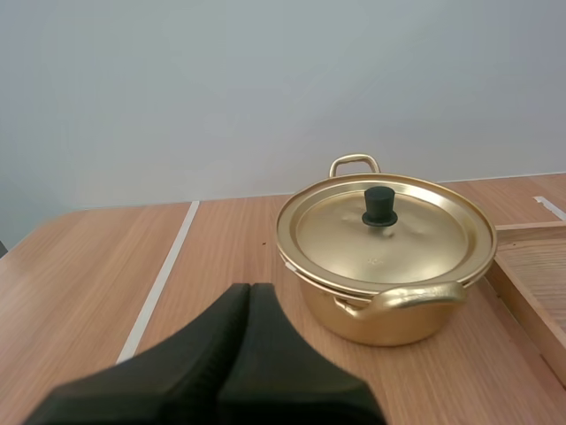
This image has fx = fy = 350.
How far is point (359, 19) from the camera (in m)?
0.370
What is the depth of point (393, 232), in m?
0.260
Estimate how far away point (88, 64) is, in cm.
39.8
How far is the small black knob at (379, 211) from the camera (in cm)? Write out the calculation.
Actual span ≈ 3.2 cm
Edge pixels: (379, 186), (379, 227)
Span in the image = 227 - 186 = 41 px
Depth = focal length · actual span / span in the image = 350 · 3.2 / 41 = 27.3 cm
